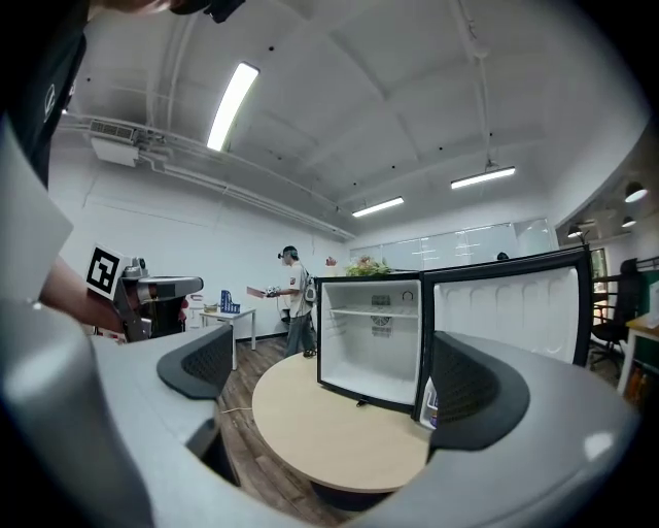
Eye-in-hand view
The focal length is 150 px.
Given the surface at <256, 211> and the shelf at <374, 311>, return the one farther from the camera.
My answer is the surface at <256, 211>.
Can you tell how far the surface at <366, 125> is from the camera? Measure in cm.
Roughly 224.5 centimetres.
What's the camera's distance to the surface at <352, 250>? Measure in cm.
530.9 centimetres from the camera.
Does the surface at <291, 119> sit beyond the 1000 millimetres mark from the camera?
Yes.
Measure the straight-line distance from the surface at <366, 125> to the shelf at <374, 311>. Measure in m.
I get 3.158 metres.
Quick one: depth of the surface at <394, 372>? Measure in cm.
About 58.9 centimetres.
